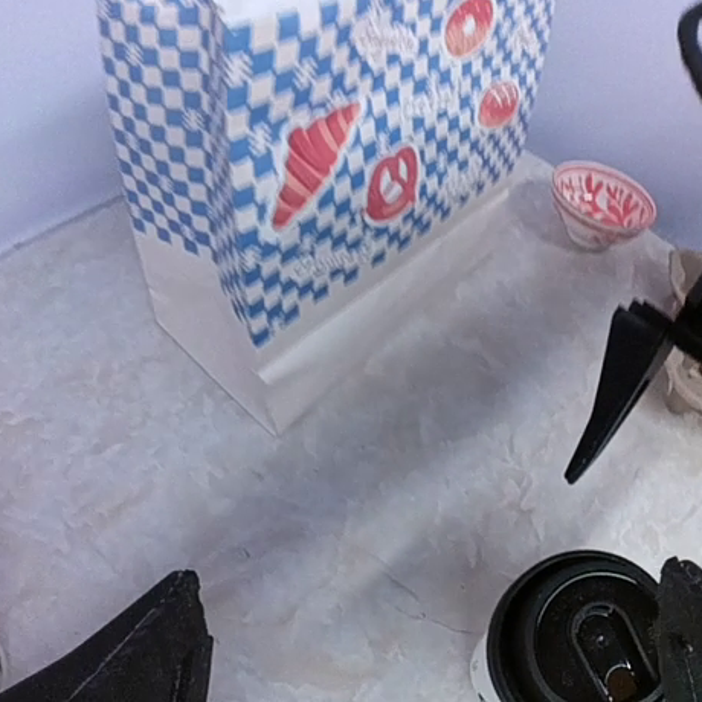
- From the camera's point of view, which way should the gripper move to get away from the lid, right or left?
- Left
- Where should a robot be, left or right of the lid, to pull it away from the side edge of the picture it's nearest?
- Left
